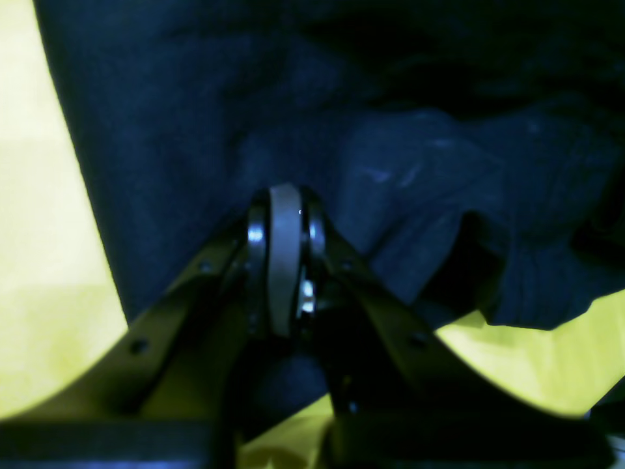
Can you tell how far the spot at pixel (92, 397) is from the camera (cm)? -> Maybe 5.0 cm.
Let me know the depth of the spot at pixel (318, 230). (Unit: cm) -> Roughly 9.8 cm from the viewpoint.
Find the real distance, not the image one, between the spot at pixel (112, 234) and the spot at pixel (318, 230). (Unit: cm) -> It's about 7.0 cm.
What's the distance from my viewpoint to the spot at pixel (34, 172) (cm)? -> Estimated at 11.3 cm.
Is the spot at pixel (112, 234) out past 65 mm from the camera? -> yes
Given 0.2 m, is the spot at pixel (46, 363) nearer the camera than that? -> yes
